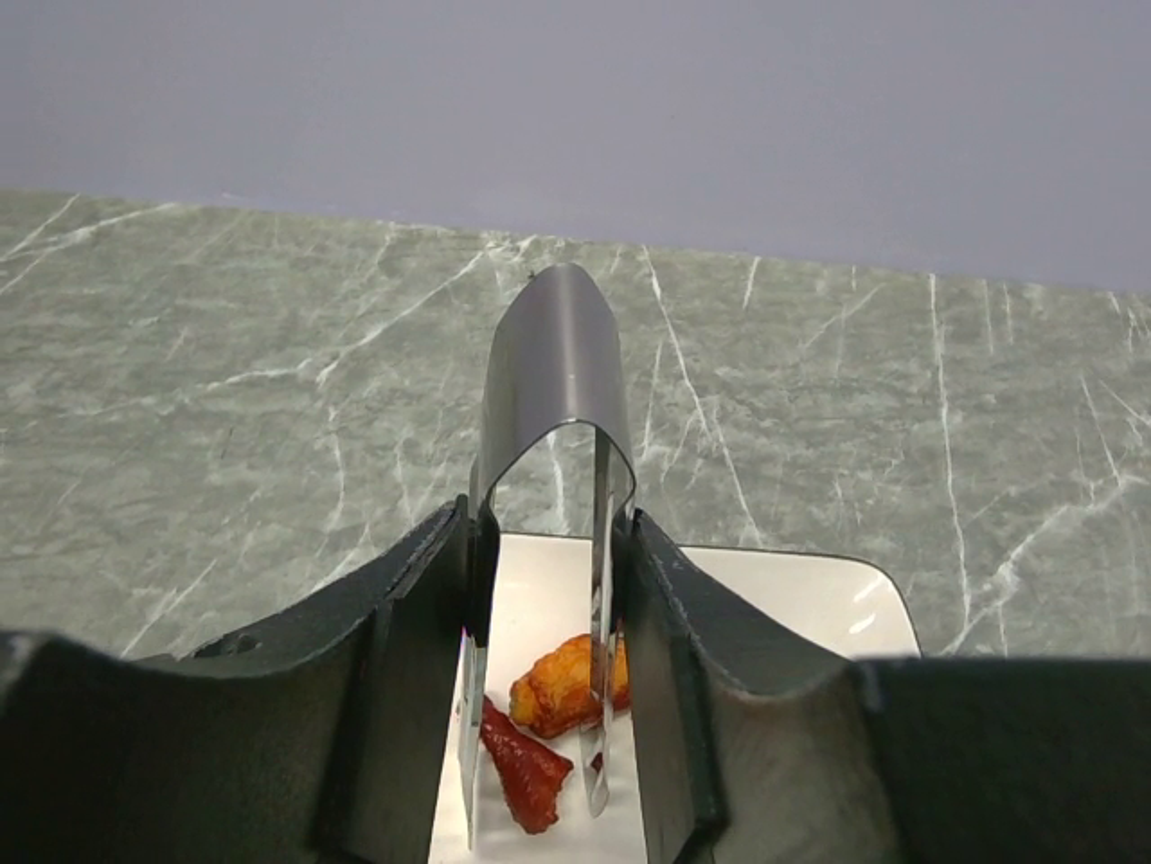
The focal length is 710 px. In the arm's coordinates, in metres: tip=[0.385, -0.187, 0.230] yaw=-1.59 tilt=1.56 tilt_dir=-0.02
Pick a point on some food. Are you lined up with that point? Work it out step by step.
Food: at (553, 701)
Where the gripper would land if lowered straight down: (545, 520)
Error right in the image ≈ 0.024 m
Error up in the image ≈ 0.021 m (as if seen from straight overhead; perspective puts the point's pixel below the landing spot)
Image right, in the arm's axes = (cos(yaw), sin(yaw)) = (cos(-1.59), sin(-1.59)) = (-0.019, -1.000)
Image up, in the arm's axes = (-sin(yaw), cos(yaw)) = (1.000, -0.019)
Move = error right * image right + error up * image up = 0.024 * (-0.019, -1.000) + 0.021 * (1.000, -0.019) = (0.021, -0.024) m
Goal = tip + move = (0.385, -0.187) + (0.021, -0.024) = (0.406, -0.211) m
Length of the move = sqrt(0.021^2 + (-0.024)^2) = 0.032 m
Lined up (within 0.02 m)? 0.032 >= 0.02, so no
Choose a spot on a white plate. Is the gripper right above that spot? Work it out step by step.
White plate: at (840, 603)
Where the gripper would land if lowered straight down: (545, 520)
Error right in the image ≈ 0.172 m
Error up in the image ≈ 0.081 m (as if seen from straight overhead; perspective puts the point's pixel below the landing spot)
Image right, in the arm's axes = (cos(yaw), sin(yaw)) = (cos(-1.59), sin(-1.59)) = (-0.019, -1.000)
Image up, in the arm's axes = (-sin(yaw), cos(yaw)) = (1.000, -0.019)
Move = error right * image right + error up * image up = 0.172 * (-0.019, -1.000) + 0.081 * (1.000, -0.019) = (0.078, -0.174) m
Goal = tip + move = (0.385, -0.187) + (0.078, -0.174) = (0.463, -0.361) m
Length of the move = sqrt(0.078^2 + (-0.174)^2) = 0.191 m
Lined up (within 0.02 m)? 0.191 >= 0.02, so no
